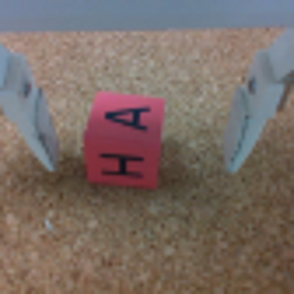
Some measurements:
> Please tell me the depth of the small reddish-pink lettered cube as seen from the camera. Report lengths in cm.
Roughly 16.6 cm.
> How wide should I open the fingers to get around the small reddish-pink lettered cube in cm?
Roughly 3.3 cm.
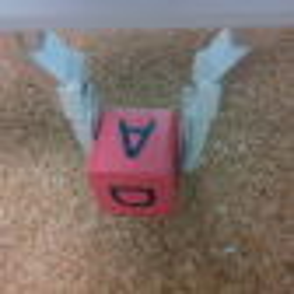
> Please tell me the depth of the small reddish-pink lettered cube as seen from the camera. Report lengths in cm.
Roughly 15.1 cm.
